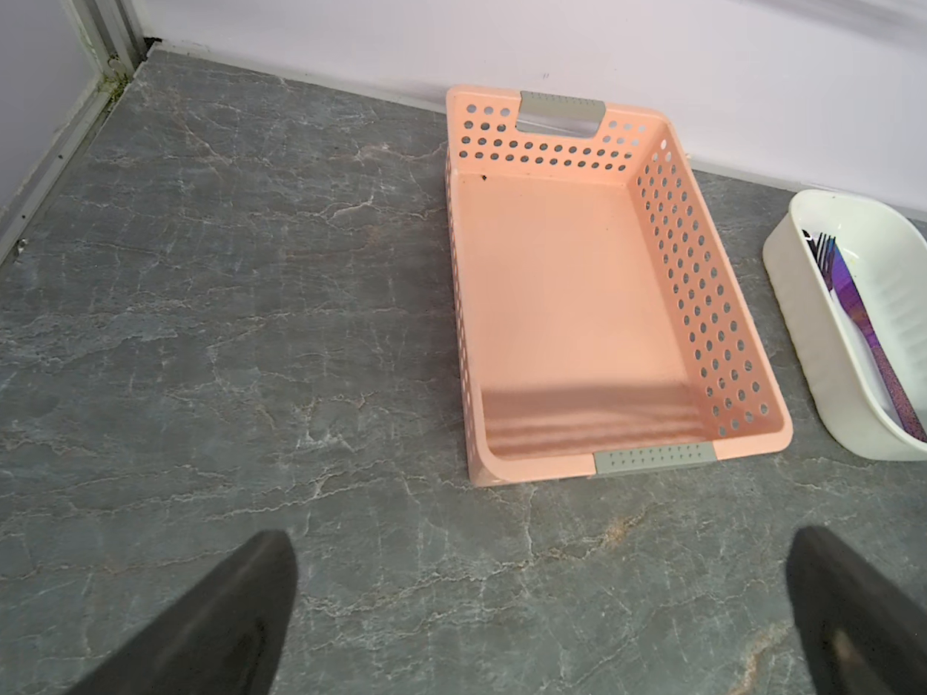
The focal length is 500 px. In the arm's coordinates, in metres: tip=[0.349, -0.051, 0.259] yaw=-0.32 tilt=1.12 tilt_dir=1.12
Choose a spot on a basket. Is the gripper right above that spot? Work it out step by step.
Basket: at (618, 373)
Spot straight below the gripper: (411, 637)
Gap right in the image ~ 0.144 m
Gap up in the image ~ 0.167 m
Image right, in the arm's axes = (cos(yaw), sin(yaw)) = (cos(-0.32), sin(-0.32)) = (0.949, -0.315)
Image up, in the arm's axes = (-sin(yaw), cos(yaw)) = (0.315, 0.949)
Move = gap right * image right + gap up * image up = 0.144 * (0.949, -0.315) + 0.167 * (0.315, 0.949) = (0.189, 0.113) m
Goal = tip + move = (0.349, -0.051) + (0.189, 0.113) = (0.538, 0.062) m
Length of the move = sqrt(0.189**2 + 0.113**2) = 0.220 m
Lined up (within 0.02 m)? 0.220 >= 0.02, so no
